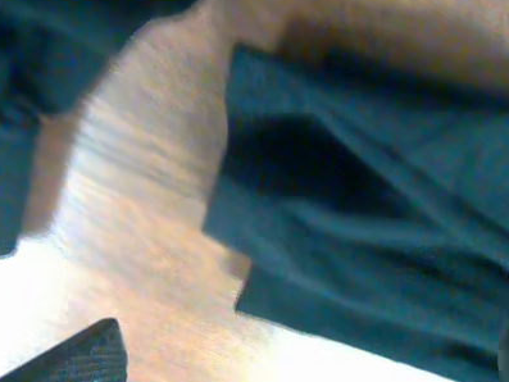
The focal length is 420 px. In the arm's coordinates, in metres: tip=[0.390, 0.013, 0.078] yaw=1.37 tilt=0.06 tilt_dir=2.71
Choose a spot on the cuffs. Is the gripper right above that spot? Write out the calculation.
Cuffs: at (287, 217)
Spot straight below the gripper: (310, 209)
Gap right in the picture: about -0.008 m
Gap up in the picture: about -0.004 m
Picture right, in the arm's axes = (cos(yaw), sin(yaw)) = (cos(1.37), sin(1.37)) = (0.199, 0.980)
Picture up, in the arm's axes = (-sin(yaw), cos(yaw)) = (-0.980, 0.199)
Move = gap right * picture right + gap up * picture up = -0.008 * (0.199, 0.980) + (-0.004) * (-0.980, 0.199) = (0.002, -0.009) m
New position = tip + move = (0.390, 0.013) + (0.002, -0.009) = (0.392, 0.004) m
Distance to move = sqrt(0.002^2 + (-0.009)^2) = 0.009 m
Lined up (within 0.02 m)? 0.009 < 0.02, so yes
